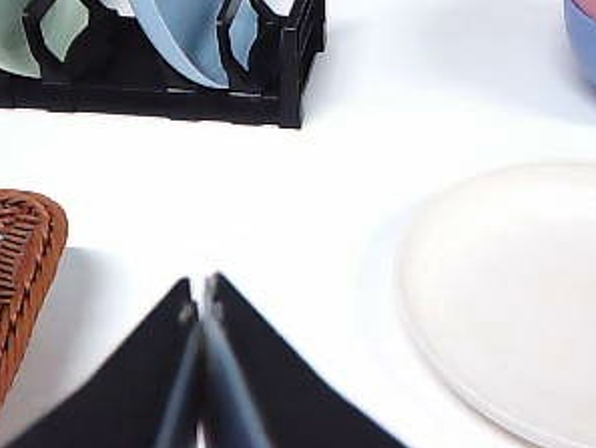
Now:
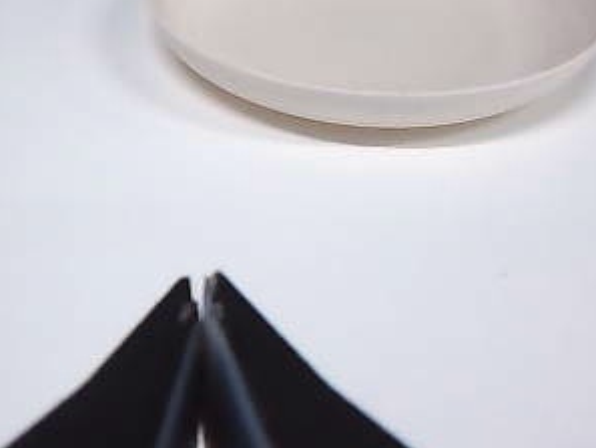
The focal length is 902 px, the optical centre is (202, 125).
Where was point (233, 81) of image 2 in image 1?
[472, 397]
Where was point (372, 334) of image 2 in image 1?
out of view
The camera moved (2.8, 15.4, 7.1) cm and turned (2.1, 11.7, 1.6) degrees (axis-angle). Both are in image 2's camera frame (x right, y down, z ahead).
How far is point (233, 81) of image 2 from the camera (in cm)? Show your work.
In image 1: (472, 397)
Lens distortion: small
With the camera's turn undone = (472, 397) rotated by (-2.1, -11.7, -1.6) degrees = (290, 417)
Disparity in y = 417 - 81 = 336 px
Pixels from centre = 417 - 125 = 292 px
Depth = (focal length * move down - pixels from centre * move ahead) / disparity = (902 * 15.4 - 292 * 7.1) / 336 = (13890.8 - 2073.2) / 336 = 11817.6 / 336 = 35.2 cm
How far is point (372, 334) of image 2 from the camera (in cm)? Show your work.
In image 1: out of view, so can't triangulate
Depth: about 27.0 cm
